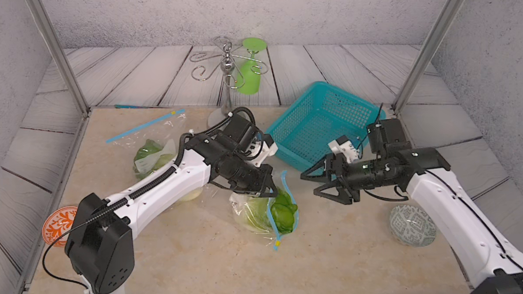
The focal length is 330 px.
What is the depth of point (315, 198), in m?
0.990
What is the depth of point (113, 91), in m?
1.222
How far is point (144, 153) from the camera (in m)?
0.974
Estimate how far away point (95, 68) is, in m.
1.145
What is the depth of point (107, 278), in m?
0.463
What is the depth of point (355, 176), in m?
0.674
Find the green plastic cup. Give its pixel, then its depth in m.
(250, 77), 1.093 m
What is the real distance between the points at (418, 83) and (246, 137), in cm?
81.7
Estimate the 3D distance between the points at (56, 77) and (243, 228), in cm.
78.7
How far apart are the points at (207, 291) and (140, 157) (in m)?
0.408
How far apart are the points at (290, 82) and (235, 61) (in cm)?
30.6
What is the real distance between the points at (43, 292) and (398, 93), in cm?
128.5
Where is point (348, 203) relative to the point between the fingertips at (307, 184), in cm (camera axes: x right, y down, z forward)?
7.9, 3.3, -4.2
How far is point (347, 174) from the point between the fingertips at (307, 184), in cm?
10.7
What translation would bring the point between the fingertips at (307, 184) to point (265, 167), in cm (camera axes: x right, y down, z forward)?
-10.1, -4.4, -5.0
